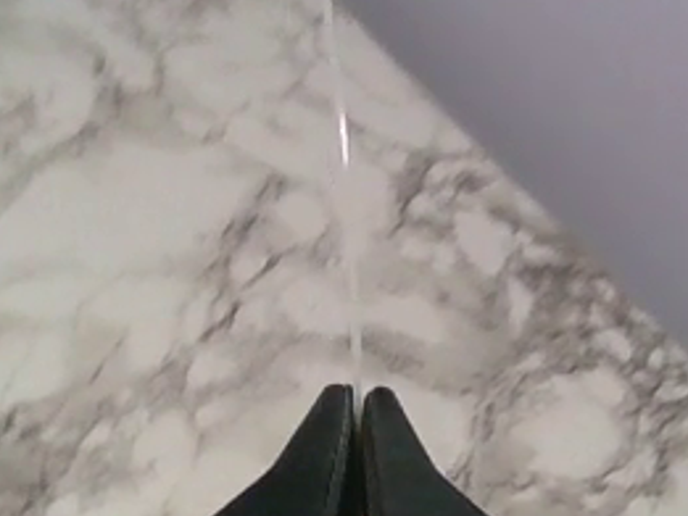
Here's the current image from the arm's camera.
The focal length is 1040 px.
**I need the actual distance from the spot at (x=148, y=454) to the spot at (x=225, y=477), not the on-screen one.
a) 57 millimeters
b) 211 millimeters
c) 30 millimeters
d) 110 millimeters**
c

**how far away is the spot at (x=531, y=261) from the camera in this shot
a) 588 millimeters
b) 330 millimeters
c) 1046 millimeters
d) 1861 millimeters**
a

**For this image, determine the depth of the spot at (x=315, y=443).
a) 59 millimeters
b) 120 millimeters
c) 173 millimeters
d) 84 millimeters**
b

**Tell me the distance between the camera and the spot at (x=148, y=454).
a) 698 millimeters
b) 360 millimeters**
b

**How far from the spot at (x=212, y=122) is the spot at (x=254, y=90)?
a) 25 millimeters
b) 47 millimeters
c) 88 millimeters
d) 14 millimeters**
b

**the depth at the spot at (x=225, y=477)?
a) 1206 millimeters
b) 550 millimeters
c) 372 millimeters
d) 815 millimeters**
c

